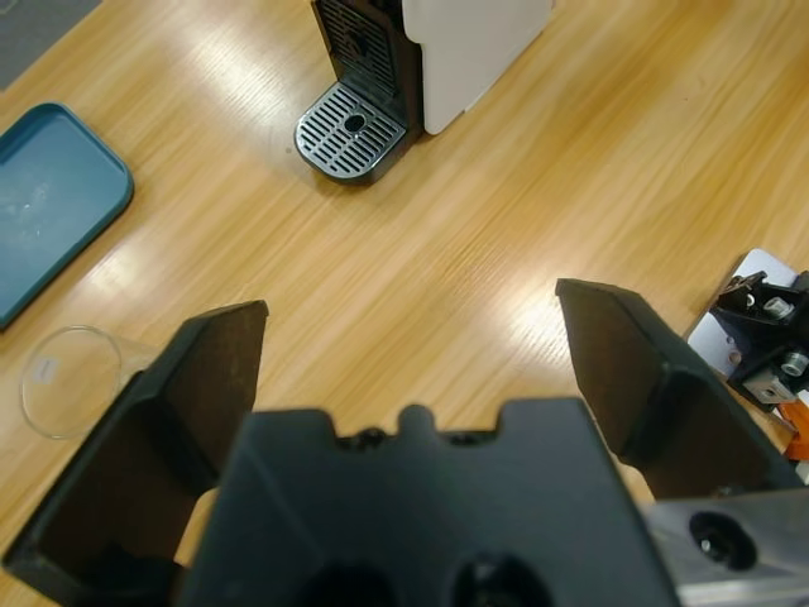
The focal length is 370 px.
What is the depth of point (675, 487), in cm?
7.7
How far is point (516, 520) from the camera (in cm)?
4.3
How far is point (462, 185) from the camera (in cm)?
33.6
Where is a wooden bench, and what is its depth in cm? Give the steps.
Position in the image: (507, 228)
Endpoints: (58, 277), (723, 277)
Size in the image = 723 - 58 = 665 px
Actual size ~ 57.9 cm
Depth = focal length * actual size / size in the image = 370 * 57.9 / 665 = 32.2 cm
